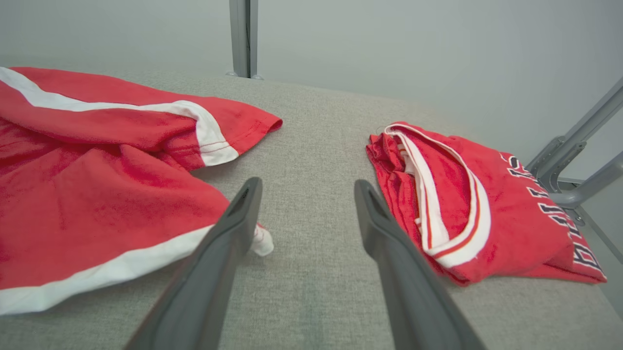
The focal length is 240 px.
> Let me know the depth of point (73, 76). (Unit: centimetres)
Approximately 24.3 centimetres
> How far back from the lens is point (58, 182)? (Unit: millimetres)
Approximately 154 millimetres
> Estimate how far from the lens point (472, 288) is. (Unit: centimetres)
Approximately 17.4 centimetres
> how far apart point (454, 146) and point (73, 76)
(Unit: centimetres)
Approximately 41.8 centimetres
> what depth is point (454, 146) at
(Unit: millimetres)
Approximately 259 millimetres
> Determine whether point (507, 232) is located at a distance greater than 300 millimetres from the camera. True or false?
False
